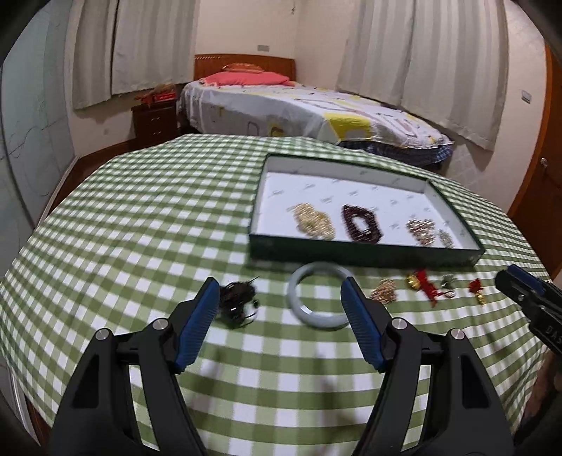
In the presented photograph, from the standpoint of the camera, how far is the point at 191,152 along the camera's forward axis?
0.430 metres

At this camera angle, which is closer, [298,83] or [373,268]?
[373,268]

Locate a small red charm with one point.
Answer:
[476,289]

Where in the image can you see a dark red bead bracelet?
(362, 223)

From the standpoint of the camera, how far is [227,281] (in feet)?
0.631

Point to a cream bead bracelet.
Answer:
(313, 221)

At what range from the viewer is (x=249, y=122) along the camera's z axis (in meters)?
0.891

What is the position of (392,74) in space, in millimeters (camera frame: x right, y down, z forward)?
(963, -1318, 1342)

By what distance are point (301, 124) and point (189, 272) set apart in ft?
1.984

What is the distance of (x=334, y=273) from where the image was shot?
208 millimetres

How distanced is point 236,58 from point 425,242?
268.1 cm

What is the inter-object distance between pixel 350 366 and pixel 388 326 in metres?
0.096

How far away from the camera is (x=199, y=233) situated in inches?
9.39

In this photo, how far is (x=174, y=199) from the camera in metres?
0.286

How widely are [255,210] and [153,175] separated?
0.244 m

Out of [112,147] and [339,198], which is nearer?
[339,198]

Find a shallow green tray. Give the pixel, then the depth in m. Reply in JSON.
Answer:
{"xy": [351, 254], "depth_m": 0.205}

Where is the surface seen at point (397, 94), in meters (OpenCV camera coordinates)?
(1.023, -1.161, 1.435)

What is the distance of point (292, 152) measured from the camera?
17.99 inches

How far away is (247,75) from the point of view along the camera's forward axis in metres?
1.749

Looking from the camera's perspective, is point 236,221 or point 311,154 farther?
point 311,154

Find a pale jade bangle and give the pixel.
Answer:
(318,302)

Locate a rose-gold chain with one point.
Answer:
[422,230]
